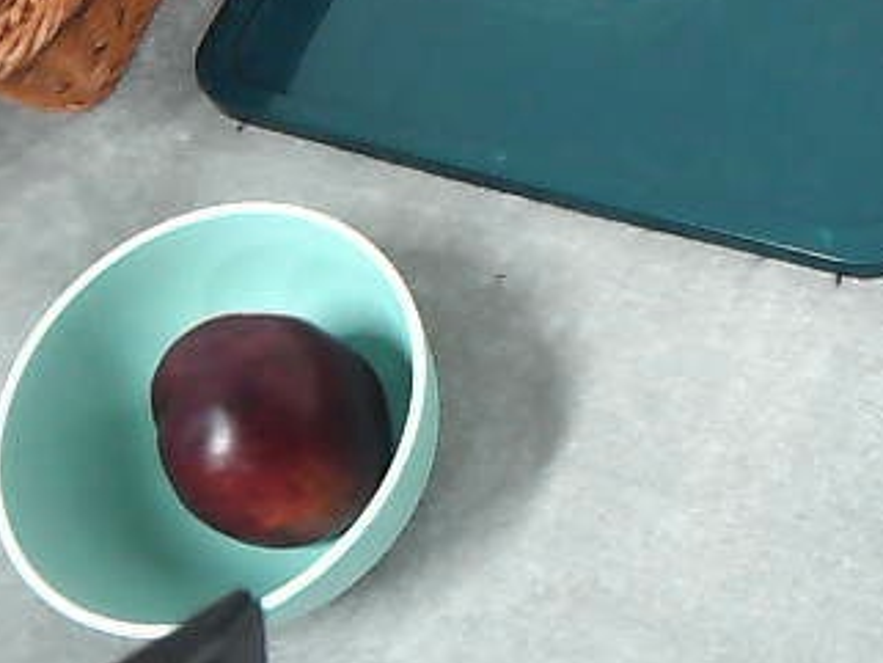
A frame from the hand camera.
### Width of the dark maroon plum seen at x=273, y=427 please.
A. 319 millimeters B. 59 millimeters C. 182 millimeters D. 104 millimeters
B

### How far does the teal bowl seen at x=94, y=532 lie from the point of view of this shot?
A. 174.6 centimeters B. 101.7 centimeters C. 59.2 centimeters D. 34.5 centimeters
D

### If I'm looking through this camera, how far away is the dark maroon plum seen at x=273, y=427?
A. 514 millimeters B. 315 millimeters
B

